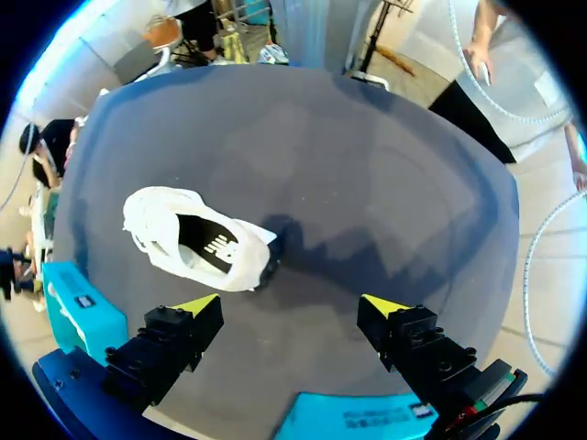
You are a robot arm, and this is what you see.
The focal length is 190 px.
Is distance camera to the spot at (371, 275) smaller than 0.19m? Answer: No.
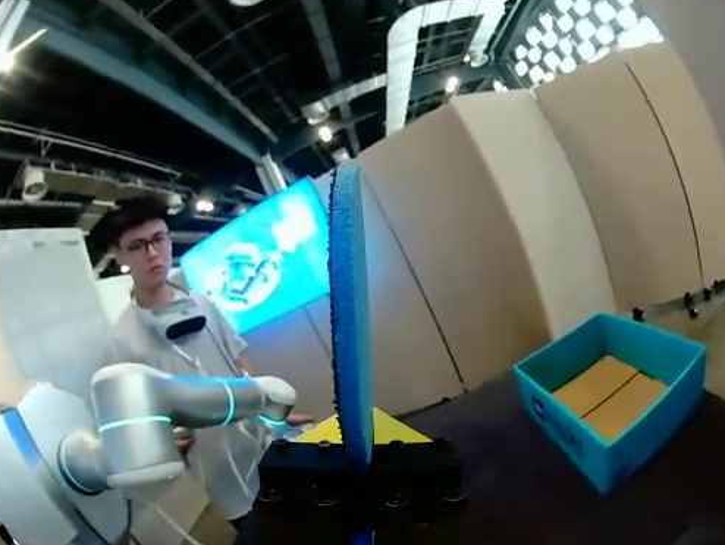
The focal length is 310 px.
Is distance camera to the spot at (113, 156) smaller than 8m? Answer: Yes.
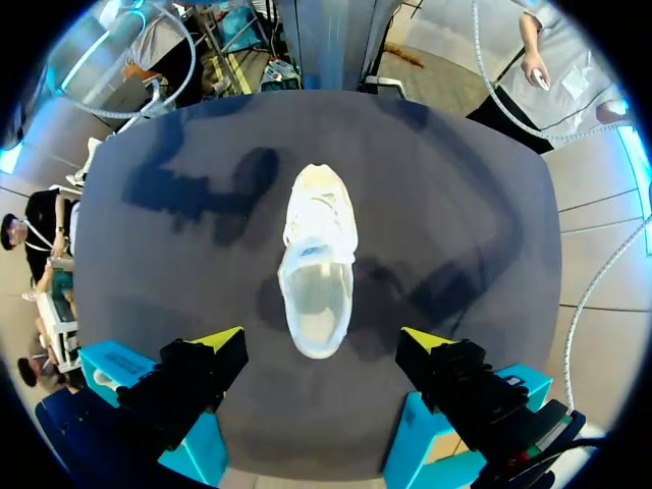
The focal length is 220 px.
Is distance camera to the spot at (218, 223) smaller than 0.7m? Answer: Yes.
